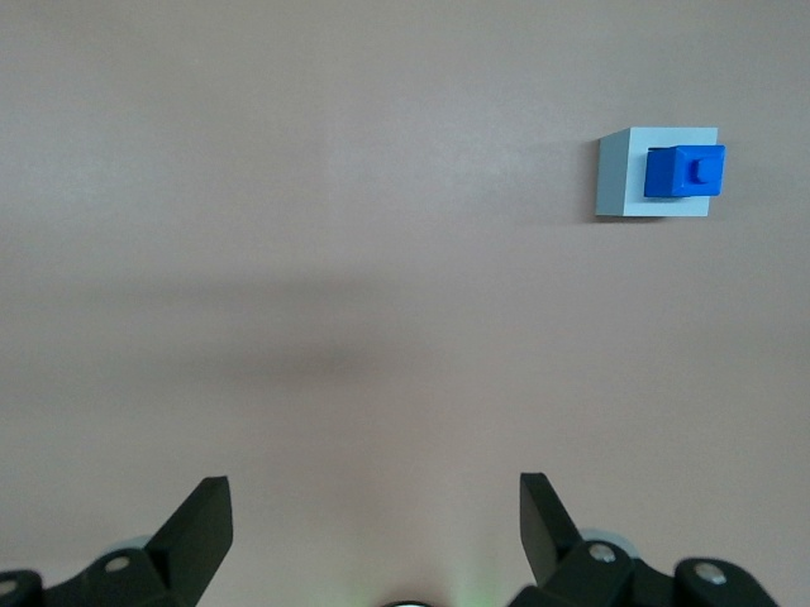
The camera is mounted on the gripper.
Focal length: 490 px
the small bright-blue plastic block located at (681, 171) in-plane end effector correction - 27 centimeters to the right / 14 centimeters up
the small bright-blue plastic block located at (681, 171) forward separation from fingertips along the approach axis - 33 centimeters
